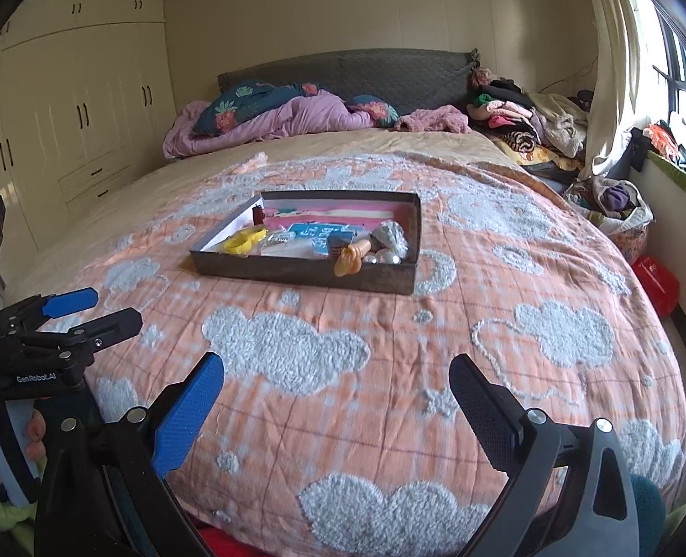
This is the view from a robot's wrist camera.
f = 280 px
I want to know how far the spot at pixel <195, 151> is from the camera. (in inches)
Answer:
56.5
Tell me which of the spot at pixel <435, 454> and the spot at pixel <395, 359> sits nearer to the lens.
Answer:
spot at pixel <435, 454>
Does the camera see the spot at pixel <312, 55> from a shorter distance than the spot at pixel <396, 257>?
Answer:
nope
